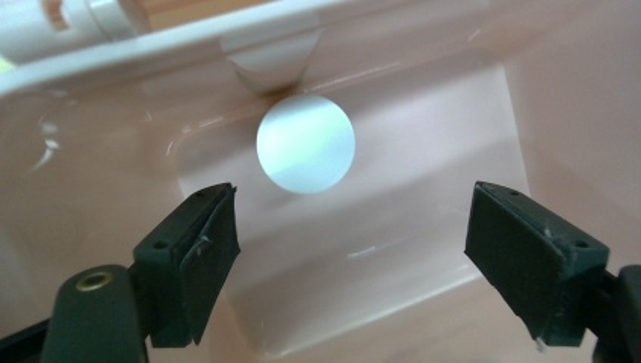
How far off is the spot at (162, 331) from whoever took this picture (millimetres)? Along the camera's viewing axis, the spot at (162, 331) is 68 millimetres out.
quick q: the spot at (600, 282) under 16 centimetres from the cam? yes
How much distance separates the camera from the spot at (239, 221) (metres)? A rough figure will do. The estimated depth of the spot at (239, 221) from the camera is 0.18 metres.
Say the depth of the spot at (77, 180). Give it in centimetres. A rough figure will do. The range from the camera to the spot at (77, 180) is 16 centimetres.
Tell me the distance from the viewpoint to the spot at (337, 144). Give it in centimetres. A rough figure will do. The spot at (337, 144) lies at roughly 13 centimetres from the camera.
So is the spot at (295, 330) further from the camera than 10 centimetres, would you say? yes
